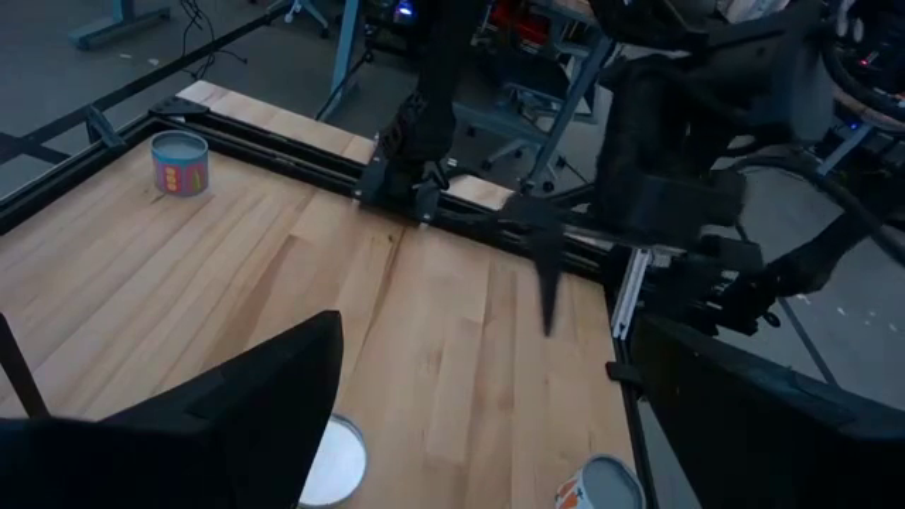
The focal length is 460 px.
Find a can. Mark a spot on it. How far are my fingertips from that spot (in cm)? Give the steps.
Where the fingertips would meet: pixel (498, 339), depth ≈ 11.0 cm
Can: pixel (177, 146), depth ≈ 58.5 cm
Forward = object depth - fingertip depth = 58.5 - 11.0 = 47.5 cm
Right of the fingertips ≈ -36.9 cm
Down from the fingertips ≈ -16.4 cm
Straight-line distance = √(forward² + right² + down²) = √(47.5² + (-36.9)² + (-16.4)²) = 62.3 cm
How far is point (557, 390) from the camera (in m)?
0.562
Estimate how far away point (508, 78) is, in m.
2.447
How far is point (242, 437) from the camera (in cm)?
6.4
